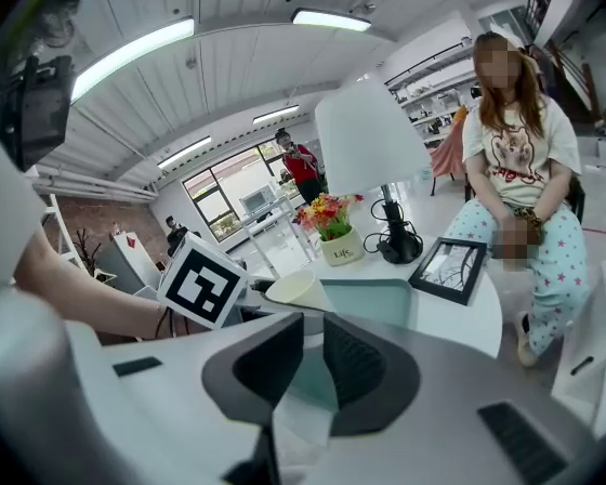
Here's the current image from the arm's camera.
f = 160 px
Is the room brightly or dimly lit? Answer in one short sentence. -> The room is brightly lit.
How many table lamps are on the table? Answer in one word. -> One
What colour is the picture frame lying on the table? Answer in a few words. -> Black
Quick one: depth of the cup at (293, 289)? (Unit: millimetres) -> approx. 226mm
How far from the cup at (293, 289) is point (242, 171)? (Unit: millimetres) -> approx. 4471mm
